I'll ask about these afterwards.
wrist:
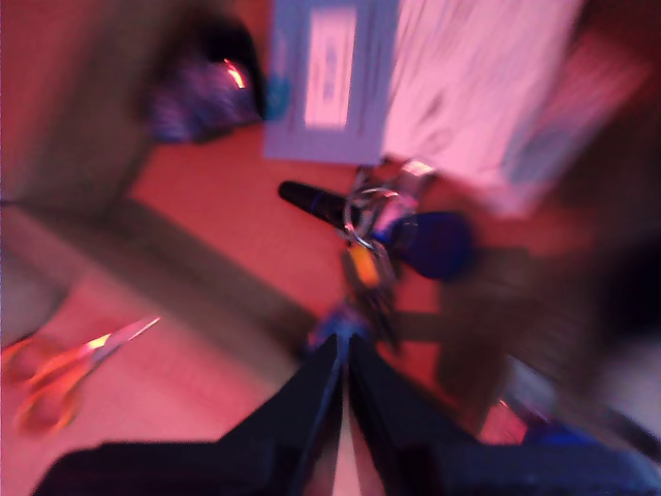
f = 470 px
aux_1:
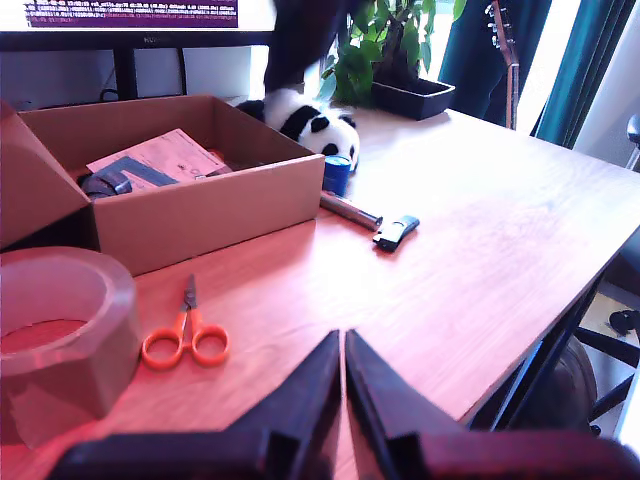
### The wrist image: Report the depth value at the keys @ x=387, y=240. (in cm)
About 21.3 centimetres.

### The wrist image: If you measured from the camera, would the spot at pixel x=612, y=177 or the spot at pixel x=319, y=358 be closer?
The spot at pixel x=319, y=358.

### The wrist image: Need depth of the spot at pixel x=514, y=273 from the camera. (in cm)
About 21.8 centimetres.

